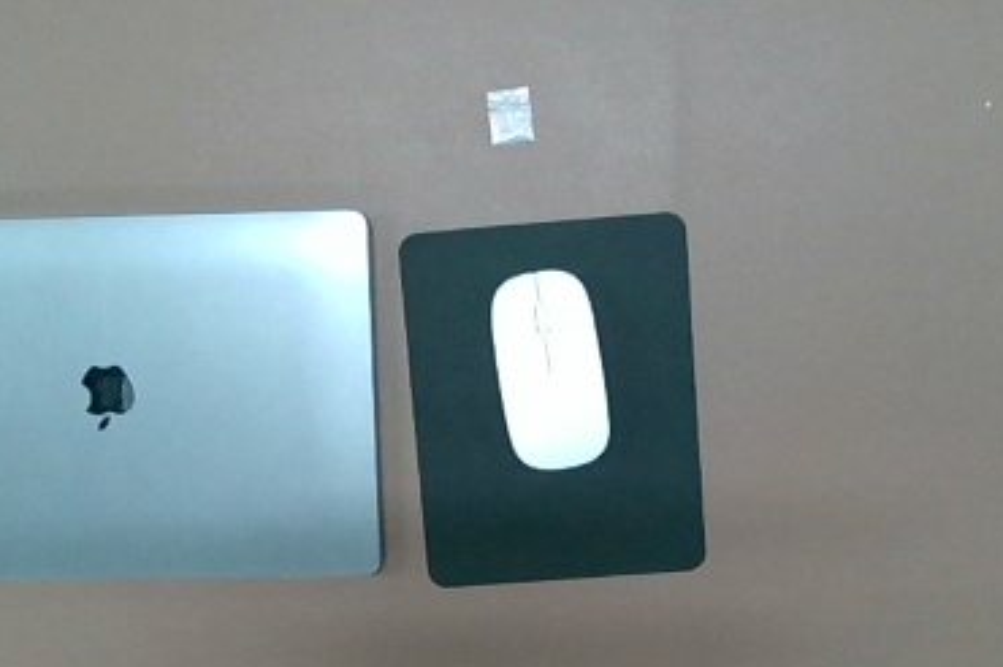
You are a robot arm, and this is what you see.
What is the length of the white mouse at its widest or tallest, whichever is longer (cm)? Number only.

11.4

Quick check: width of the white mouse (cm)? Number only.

5.7

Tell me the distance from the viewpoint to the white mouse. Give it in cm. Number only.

59.9

